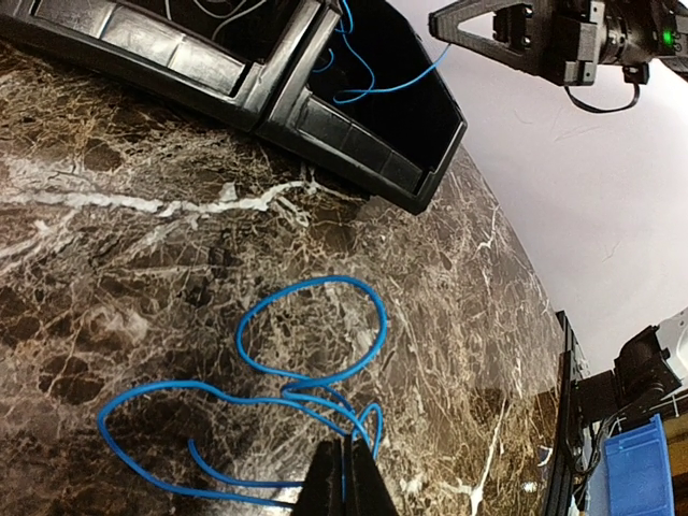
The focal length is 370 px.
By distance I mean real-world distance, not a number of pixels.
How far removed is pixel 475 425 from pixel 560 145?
1.586 ft

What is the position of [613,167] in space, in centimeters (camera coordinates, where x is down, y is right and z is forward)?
(-14.6, 44.1, 45.6)

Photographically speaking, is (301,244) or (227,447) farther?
(301,244)

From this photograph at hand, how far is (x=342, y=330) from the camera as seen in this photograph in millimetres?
173

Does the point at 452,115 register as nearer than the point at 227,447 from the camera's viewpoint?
No

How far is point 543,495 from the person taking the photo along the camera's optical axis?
0.827 ft

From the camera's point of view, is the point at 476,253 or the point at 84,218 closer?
the point at 84,218

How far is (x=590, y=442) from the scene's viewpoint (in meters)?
0.378

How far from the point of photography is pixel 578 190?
19.71 inches

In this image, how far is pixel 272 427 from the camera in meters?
0.125

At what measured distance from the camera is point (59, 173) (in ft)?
0.344

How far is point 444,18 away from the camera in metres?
0.189

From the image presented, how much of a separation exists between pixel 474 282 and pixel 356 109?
179mm

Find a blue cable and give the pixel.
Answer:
(312,360)

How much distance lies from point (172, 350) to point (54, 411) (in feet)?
0.148

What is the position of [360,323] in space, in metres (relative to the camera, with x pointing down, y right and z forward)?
(0.032, 0.013, 0.184)

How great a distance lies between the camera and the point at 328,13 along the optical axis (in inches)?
5.40

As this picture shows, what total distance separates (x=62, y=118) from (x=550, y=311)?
592 millimetres
